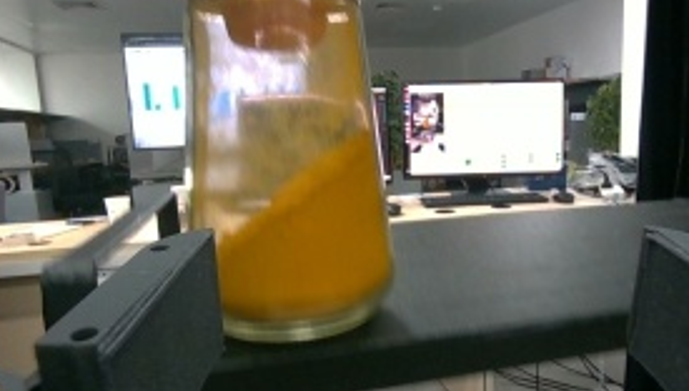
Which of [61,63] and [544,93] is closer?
[544,93]

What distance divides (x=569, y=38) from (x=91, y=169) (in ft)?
12.208

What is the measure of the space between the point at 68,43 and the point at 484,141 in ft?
12.343

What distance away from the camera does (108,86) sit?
179.02 inches

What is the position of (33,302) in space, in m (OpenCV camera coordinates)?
(-0.745, 0.258, 1.349)

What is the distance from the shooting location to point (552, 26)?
14.100 feet

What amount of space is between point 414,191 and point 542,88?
0.538m

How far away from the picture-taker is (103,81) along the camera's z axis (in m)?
4.545

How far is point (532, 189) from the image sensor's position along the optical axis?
1.774 meters

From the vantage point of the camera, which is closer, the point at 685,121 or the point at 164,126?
the point at 685,121

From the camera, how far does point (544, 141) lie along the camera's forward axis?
1731mm

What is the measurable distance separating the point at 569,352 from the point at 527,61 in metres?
4.801

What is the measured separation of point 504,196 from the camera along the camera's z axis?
1.670 m

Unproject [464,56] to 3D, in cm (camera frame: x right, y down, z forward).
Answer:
(115.9, -132.6, 518.9)

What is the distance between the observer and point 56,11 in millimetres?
4313

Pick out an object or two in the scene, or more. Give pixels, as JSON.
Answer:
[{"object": "orange jar", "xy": [291, 169]}]

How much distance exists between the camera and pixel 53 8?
430.6 cm

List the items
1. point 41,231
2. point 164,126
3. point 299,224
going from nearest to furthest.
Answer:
point 299,224, point 41,231, point 164,126
